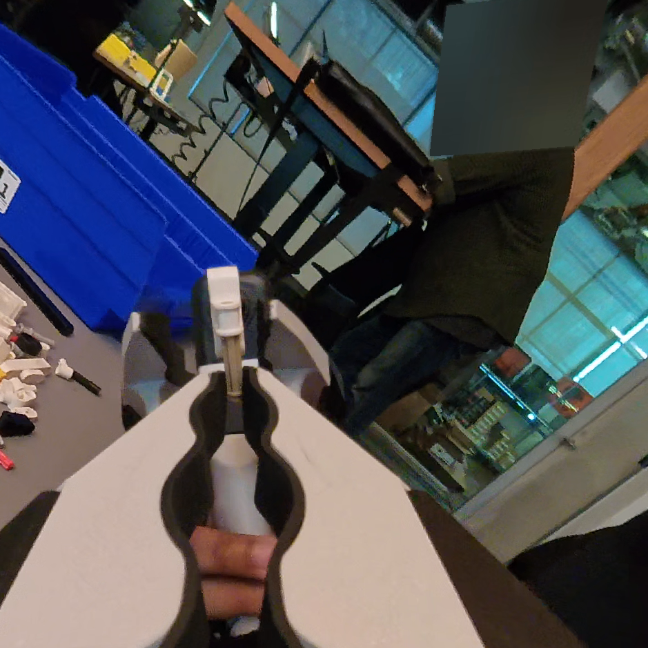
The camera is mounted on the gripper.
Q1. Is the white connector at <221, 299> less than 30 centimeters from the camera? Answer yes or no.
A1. yes

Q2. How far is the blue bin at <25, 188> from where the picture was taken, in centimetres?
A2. 41.3 centimeters

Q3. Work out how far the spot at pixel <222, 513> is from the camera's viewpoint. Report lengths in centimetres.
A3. 22.4 centimeters

